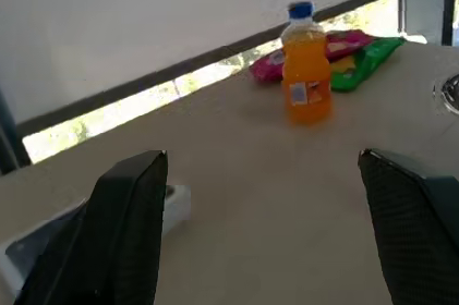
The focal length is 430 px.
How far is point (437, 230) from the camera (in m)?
0.068
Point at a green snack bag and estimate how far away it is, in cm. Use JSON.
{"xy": [352, 70], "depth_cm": 69.2}
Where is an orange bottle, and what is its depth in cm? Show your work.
Pixel: (306, 66)
Edge pixels: (305, 2), (307, 123)
Size in the image = √((307 - 305)² + (123 - 2)²) = 121 px
Real size ≈ 16.1 cm
Distance = focal length × real size / size in the image = 430 × 16.1 / 121 = 57.2 cm
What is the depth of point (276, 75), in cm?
74.5
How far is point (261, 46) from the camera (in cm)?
106.5
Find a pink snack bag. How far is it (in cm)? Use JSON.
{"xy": [342, 43], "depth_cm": 75.9}
